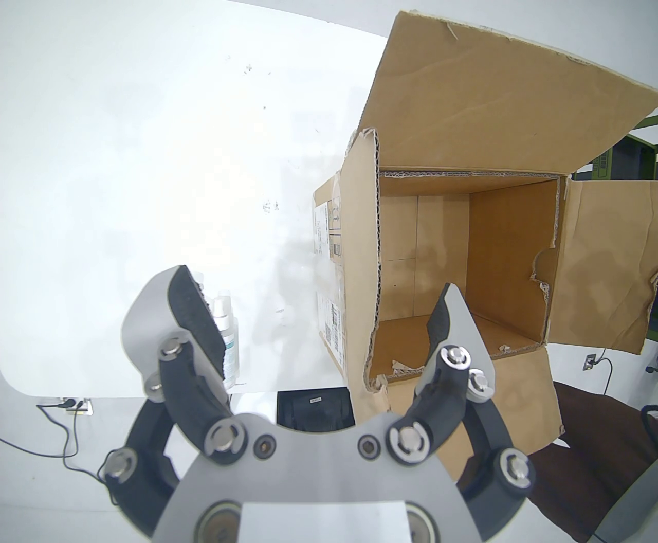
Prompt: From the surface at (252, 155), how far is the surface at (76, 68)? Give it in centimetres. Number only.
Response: 25.7

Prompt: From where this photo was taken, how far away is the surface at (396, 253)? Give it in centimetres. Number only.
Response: 45.0

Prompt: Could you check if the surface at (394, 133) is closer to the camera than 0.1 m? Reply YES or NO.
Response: NO

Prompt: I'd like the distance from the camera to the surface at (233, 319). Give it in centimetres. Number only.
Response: 39.4

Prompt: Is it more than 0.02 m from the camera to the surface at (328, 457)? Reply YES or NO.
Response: YES

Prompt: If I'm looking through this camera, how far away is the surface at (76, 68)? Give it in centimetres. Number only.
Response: 28.7

